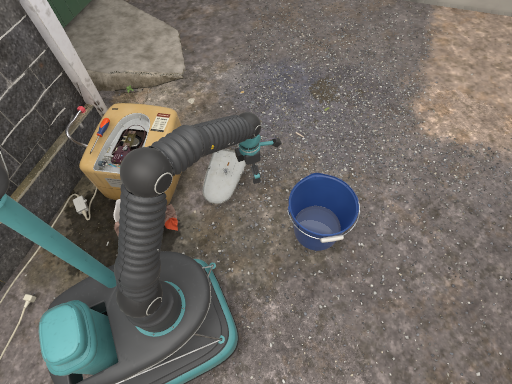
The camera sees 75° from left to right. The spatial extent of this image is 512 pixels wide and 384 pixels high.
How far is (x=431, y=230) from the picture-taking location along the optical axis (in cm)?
154.6

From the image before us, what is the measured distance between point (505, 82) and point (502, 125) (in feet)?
1.172

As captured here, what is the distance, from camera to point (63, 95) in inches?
62.21

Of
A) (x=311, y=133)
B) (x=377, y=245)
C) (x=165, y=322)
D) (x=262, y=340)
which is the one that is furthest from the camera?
(x=311, y=133)

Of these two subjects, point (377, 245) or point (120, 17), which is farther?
point (120, 17)

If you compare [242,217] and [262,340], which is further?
[242,217]

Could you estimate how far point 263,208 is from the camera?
1.641 metres

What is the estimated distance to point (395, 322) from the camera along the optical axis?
4.444 feet

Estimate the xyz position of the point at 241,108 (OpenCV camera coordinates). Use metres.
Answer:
(-0.086, -0.494, 1.983)

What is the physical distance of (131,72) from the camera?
207.7cm

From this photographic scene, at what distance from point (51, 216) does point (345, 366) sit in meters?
1.501

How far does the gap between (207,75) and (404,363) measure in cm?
186.0

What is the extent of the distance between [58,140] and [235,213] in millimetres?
918

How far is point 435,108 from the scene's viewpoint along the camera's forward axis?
191.8cm

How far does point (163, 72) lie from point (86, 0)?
3.060 ft

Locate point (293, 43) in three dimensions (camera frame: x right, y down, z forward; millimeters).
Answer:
(253, -1002, 2263)

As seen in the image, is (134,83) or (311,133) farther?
(134,83)

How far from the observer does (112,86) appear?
6.862ft

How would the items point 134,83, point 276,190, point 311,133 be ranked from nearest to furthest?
point 276,190 → point 311,133 → point 134,83

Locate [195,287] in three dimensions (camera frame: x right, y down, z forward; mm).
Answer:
(-204, 322, 1130)

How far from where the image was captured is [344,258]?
4.913 ft

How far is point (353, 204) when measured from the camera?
1.376m

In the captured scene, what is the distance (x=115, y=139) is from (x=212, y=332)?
0.961 m
